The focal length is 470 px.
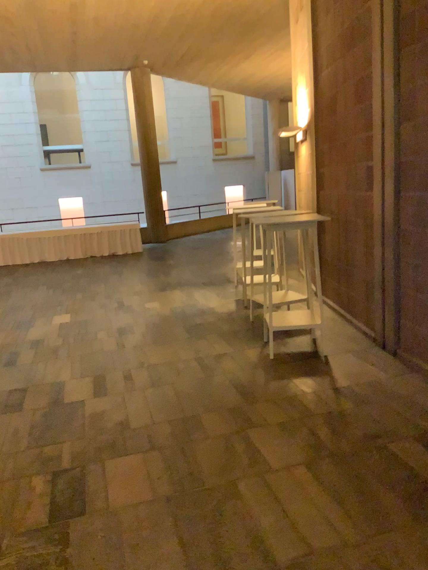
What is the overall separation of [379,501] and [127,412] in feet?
5.68

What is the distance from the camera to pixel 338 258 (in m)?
4.98

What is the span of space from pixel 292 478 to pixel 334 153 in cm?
353

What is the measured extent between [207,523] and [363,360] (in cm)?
216

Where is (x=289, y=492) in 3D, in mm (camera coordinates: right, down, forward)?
(372, 1036, 2293)

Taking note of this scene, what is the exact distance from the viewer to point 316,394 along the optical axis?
3.31 m

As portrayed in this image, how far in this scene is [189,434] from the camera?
2908 mm

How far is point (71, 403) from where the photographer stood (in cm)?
345

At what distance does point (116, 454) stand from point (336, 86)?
398 centimetres

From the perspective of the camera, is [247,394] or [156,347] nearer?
[247,394]

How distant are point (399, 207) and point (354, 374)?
1326 millimetres

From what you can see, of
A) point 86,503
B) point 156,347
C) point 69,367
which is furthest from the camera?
point 156,347

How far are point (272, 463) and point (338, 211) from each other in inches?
119

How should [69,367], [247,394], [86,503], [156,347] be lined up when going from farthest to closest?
1. [156,347]
2. [69,367]
3. [247,394]
4. [86,503]

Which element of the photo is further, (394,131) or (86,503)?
(394,131)

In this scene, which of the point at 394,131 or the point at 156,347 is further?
the point at 156,347

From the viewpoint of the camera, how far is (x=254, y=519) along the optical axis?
83.9 inches

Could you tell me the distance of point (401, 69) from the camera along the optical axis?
11.2ft

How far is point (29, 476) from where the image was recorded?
258 centimetres

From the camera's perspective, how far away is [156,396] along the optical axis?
3477 mm

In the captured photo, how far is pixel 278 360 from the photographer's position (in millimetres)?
3980

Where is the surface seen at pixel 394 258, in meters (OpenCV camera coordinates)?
(1.44, -0.16, 3.76)

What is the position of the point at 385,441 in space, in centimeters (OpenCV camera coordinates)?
(97, 91, 266)
